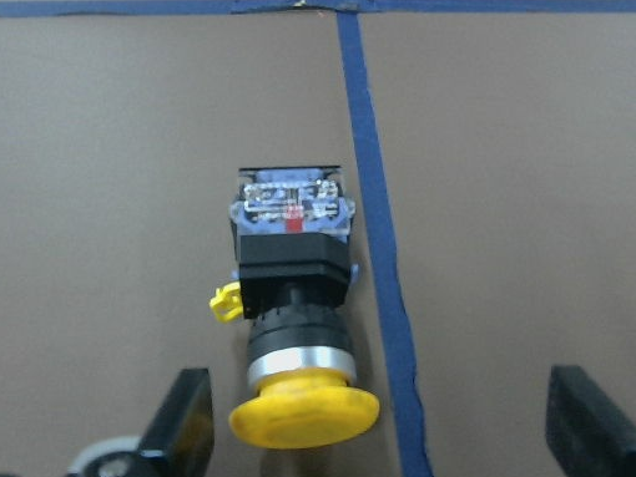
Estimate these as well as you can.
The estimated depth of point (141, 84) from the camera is 235 mm.
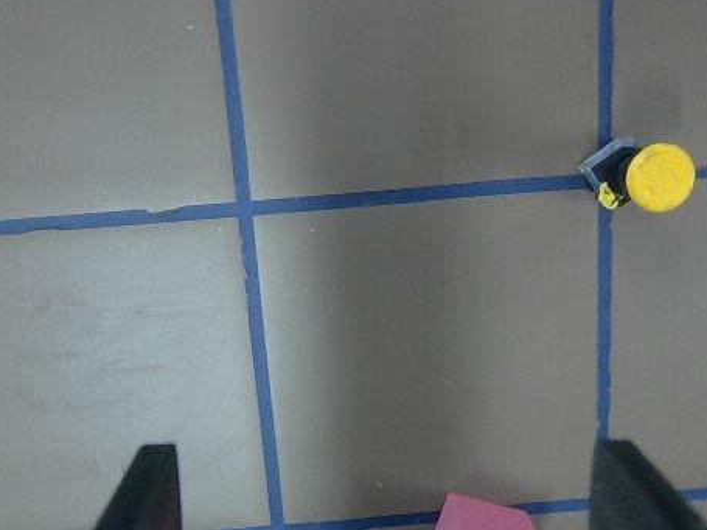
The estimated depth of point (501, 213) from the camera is 478 mm.
